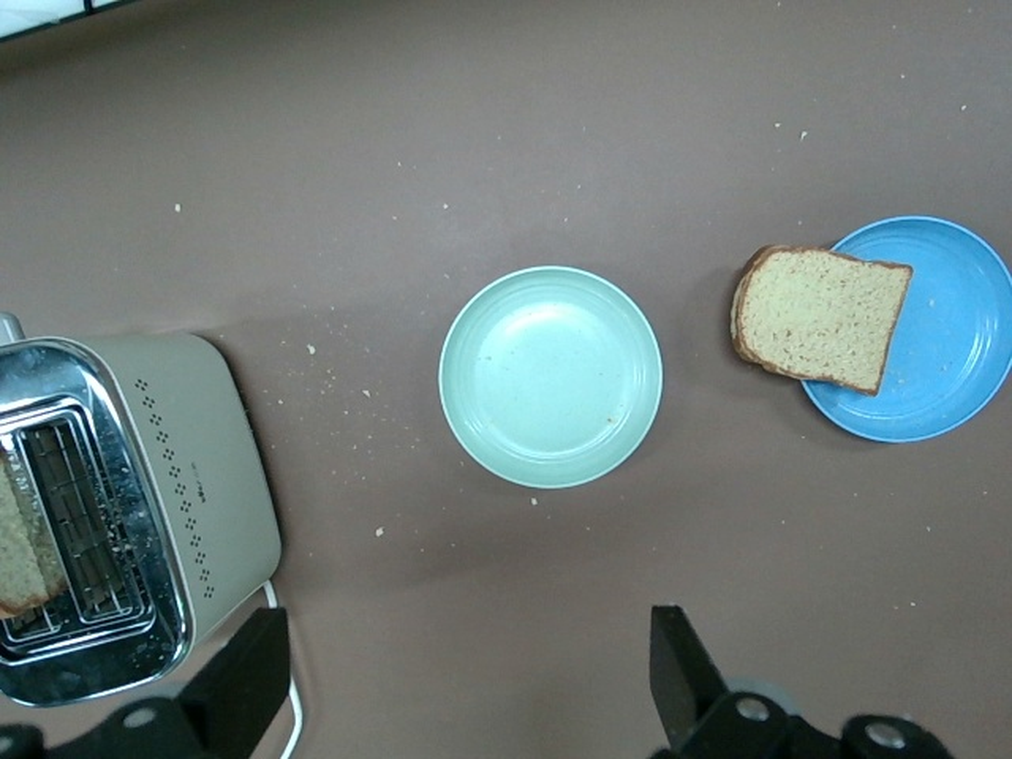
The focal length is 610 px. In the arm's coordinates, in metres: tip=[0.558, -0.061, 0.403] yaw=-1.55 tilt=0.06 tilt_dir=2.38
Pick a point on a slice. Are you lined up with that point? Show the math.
Slice: at (813, 309)
Where the gripper would land: (519, 395)
Gap right in the image ≈ 0.247 m
Gap up in the image ≈ 0.076 m
Image right, in the arm's axes = (cos(yaw), sin(yaw)) = (cos(-1.55), sin(-1.55)) = (0.021, -1.000)
Image up, in the arm's axes = (-sin(yaw), cos(yaw)) = (1.000, 0.021)
Move = gap right × image right + gap up × image up = 0.247 × (0.021, -1.000) + 0.076 × (1.000, 0.021) = (0.081, -0.245) m
New position = tip + move = (0.558, -0.061) + (0.081, -0.245) = (0.639, -0.306) m
Distance to move = √(0.081² + (-0.245)²) = 0.258 m
Lined up (within 0.02 m)? 0.258 ≥ 0.02, so no
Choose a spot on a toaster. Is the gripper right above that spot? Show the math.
Toaster: at (128, 443)
Where the gripper would land: (519, 395)
Gap right in the image ≈ -0.252 m
Gap up in the image ≈ -0.003 m
Image right, in the arm's axes = (cos(yaw), sin(yaw)) = (cos(-1.55), sin(-1.55)) = (0.021, -1.000)
Image up, in the arm's axes = (-sin(yaw), cos(yaw)) = (1.000, 0.021)
Move = gap right × image right + gap up × image up = -0.252 × (0.021, -1.000) + (-0.003) × (1.000, 0.021) = (-0.008, 0.252) m
New position = tip + move = (0.558, -0.061) + (-0.008, 0.252) = (0.550, 0.191) m
Distance to move = √((-0.008)² + 0.252²) = 0.252 m
Lined up (within 0.02 m)? 0.252 ≥ 0.02, so no
